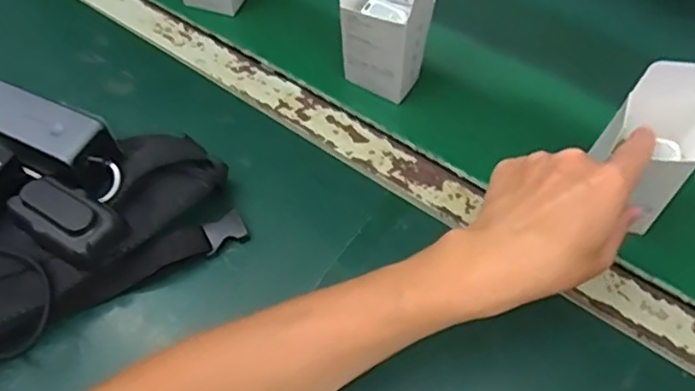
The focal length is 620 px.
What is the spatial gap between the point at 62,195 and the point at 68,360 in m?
0.129

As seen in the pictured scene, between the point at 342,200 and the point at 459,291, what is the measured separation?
0.183 meters

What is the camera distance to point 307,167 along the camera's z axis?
1.793ft

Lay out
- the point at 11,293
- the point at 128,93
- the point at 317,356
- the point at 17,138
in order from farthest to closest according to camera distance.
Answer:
the point at 128,93, the point at 17,138, the point at 11,293, the point at 317,356

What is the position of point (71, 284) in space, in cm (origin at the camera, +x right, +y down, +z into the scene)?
(-20.9, 6.7, 45.9)

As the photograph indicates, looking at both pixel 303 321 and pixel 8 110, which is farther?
pixel 8 110

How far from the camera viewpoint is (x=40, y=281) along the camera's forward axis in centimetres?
46.1

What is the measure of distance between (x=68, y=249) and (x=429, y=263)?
0.268m

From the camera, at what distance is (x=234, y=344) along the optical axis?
379 mm

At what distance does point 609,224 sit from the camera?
0.380 meters

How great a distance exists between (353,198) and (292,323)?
0.173 metres

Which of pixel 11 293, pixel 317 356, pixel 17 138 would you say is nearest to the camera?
pixel 317 356

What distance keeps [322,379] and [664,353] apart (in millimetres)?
258

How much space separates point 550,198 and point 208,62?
370 mm

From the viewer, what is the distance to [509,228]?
0.382 m

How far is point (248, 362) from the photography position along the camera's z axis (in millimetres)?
377

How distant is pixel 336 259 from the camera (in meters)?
0.510

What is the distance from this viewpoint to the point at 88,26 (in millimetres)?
640

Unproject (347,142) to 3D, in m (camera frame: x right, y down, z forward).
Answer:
(0.000, -0.049, 0.562)

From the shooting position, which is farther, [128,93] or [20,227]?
[128,93]

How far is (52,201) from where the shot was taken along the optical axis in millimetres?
482

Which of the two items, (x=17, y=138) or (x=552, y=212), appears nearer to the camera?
(x=552, y=212)

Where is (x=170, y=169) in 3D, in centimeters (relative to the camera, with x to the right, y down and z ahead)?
(-14.4, -2.1, 49.2)
